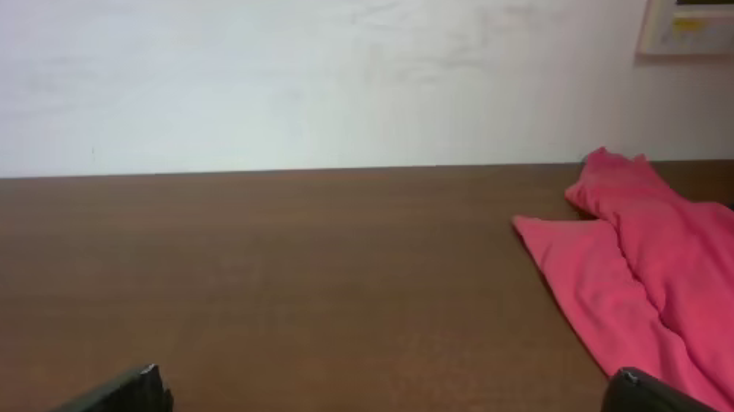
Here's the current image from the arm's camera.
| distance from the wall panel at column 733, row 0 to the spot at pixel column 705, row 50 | 5.7 centimeters |
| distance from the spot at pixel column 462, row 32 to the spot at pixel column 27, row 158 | 57.1 centimeters |
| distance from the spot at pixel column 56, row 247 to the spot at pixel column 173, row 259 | 12.9 centimeters |
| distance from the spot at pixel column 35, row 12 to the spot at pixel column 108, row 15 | 7.9 centimeters |
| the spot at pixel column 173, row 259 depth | 45.4 centimeters |
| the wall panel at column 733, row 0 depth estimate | 53.1 centimeters |
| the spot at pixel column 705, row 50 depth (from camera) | 55.8 centimeters |
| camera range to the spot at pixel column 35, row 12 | 54.0 centimeters |
